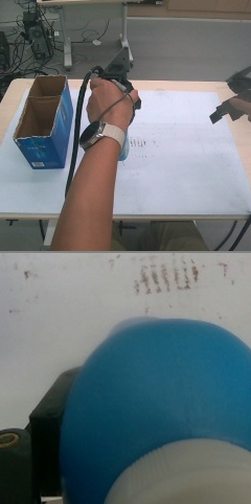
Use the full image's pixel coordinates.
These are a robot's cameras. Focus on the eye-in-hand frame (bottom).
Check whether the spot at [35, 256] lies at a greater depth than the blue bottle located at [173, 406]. yes
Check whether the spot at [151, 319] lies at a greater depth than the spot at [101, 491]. yes
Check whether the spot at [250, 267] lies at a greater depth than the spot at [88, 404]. yes
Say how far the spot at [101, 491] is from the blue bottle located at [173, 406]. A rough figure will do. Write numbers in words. three centimetres
